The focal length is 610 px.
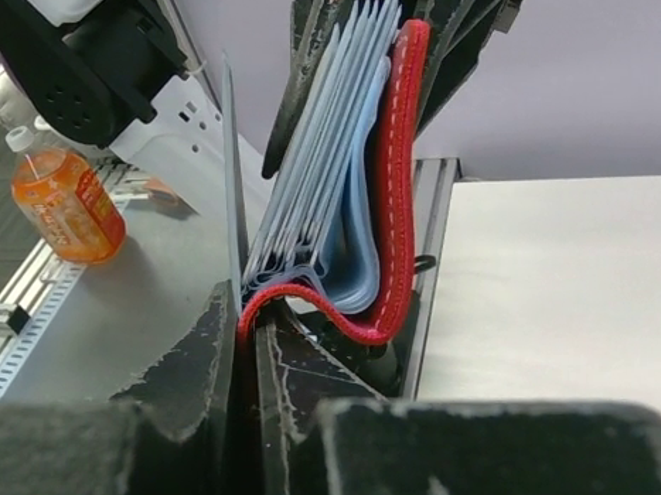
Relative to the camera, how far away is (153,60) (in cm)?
38.7

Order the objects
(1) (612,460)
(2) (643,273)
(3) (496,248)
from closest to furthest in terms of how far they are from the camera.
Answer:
1. (1) (612,460)
2. (2) (643,273)
3. (3) (496,248)

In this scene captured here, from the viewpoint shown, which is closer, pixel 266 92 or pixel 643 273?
pixel 643 273

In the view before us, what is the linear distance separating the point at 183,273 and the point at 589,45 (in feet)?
1.662

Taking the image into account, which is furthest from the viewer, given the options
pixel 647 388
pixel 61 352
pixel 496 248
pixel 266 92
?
pixel 266 92

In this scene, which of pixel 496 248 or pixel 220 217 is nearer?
pixel 220 217

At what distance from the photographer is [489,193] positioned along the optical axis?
71.3 centimetres

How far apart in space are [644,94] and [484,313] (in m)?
0.280

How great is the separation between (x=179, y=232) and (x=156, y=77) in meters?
0.431

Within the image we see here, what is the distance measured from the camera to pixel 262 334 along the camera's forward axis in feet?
0.353

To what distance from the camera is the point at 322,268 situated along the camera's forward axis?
4.76 inches

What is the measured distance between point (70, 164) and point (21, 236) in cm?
184.3

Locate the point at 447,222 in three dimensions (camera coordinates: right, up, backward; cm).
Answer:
(12.7, 2.8, -69.7)

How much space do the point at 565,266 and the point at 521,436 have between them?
621 mm

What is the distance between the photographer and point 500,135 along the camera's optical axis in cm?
73.0

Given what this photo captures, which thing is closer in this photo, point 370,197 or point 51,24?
point 370,197

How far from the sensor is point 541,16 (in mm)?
616

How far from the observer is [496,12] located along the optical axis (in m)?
0.177

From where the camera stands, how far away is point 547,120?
27.64 inches

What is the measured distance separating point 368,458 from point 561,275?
2.027ft

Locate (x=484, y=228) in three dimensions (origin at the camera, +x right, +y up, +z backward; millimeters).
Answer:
(162, 21, -679)

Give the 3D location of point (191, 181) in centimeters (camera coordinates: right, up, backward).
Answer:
(-9.5, 4.5, -40.8)

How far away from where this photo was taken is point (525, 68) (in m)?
0.661
